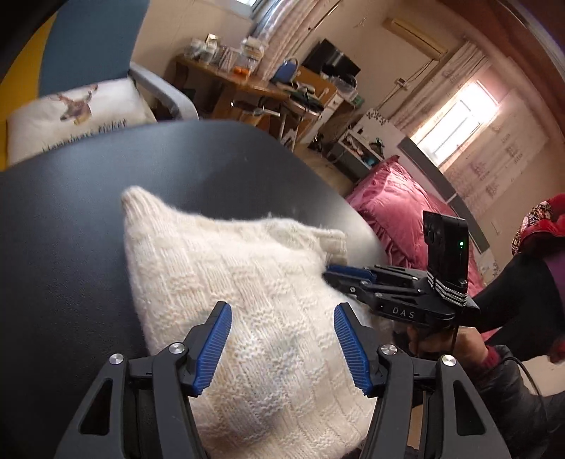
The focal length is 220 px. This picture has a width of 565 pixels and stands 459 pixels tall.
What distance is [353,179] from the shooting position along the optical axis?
2.212 metres

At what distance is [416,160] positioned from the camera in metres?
1.970

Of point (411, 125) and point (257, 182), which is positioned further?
point (411, 125)

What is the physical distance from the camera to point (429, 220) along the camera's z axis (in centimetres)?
18.3

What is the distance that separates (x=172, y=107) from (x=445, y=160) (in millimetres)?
2684

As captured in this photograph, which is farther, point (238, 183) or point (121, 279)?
point (238, 183)

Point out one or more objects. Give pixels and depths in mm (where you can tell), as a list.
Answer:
- cream knitted sweater (247, 304)
- black round table (71, 219)
- pink bed (399, 208): 772 mm

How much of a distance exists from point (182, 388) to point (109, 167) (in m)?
0.332

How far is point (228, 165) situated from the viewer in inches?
14.54

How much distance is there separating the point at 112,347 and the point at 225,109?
3.328ft

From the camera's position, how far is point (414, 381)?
0.189ft

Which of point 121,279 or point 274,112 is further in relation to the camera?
point 274,112

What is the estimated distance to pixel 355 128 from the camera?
83.41 inches

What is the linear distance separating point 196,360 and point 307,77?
204.2cm

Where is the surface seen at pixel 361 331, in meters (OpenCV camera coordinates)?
(0.036, 0.038, 0.088)

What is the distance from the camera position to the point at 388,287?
19.1cm

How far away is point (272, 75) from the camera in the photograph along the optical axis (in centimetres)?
118.3

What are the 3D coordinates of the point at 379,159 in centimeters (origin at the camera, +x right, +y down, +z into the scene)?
(106.9, -95.5, 205.6)
